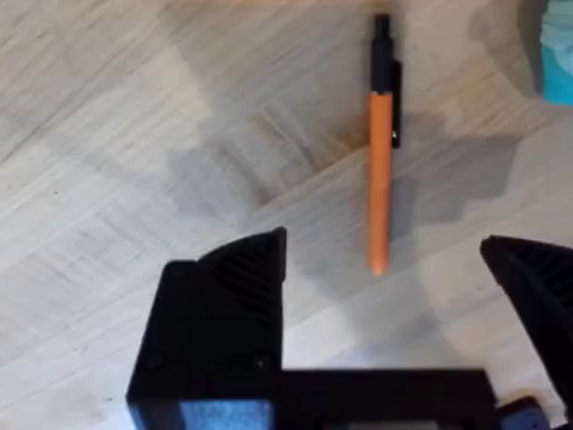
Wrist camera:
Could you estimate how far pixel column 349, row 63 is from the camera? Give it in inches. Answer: That's 8.1 in.
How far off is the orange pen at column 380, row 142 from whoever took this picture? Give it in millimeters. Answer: It's roughly 218 mm from the lens.
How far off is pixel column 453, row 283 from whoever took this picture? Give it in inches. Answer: Estimated at 11.2 in.
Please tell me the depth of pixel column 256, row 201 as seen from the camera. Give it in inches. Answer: Its depth is about 9.4 in.
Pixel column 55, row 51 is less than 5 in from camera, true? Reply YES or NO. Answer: NO.
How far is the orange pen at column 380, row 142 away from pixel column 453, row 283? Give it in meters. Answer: About 0.122 m, straight-line.
